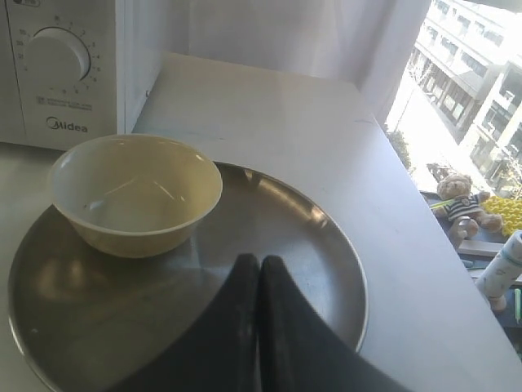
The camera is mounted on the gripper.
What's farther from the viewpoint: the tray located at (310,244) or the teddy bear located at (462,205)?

The teddy bear.

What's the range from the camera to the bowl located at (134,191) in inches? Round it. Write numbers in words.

Fifteen inches.

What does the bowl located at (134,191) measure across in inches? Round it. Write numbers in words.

Five inches.

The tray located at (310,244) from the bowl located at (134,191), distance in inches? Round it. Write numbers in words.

Seven inches.

